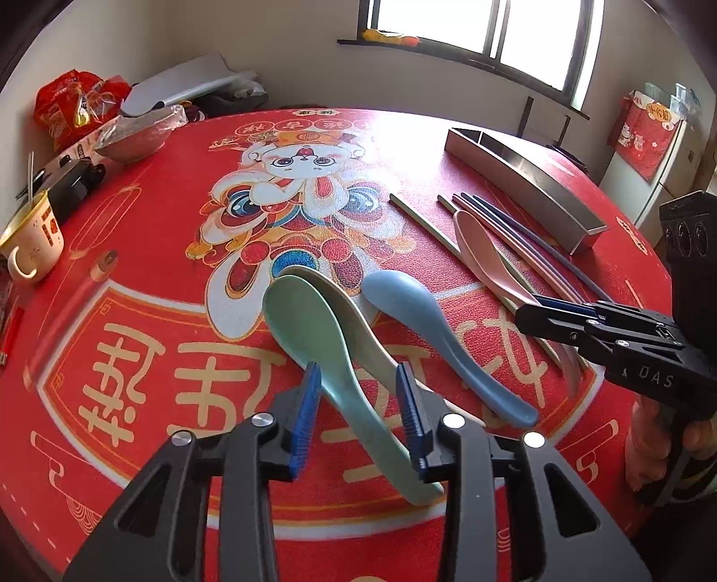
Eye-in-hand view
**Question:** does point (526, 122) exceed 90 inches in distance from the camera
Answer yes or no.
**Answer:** No

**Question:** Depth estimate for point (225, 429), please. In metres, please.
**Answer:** 0.125 metres

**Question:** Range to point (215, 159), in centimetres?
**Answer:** 32.5 centimetres

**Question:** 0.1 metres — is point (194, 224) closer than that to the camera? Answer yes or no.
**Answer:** No

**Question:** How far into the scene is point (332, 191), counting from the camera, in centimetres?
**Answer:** 27.1 centimetres

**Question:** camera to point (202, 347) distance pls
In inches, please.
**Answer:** 6.0 inches

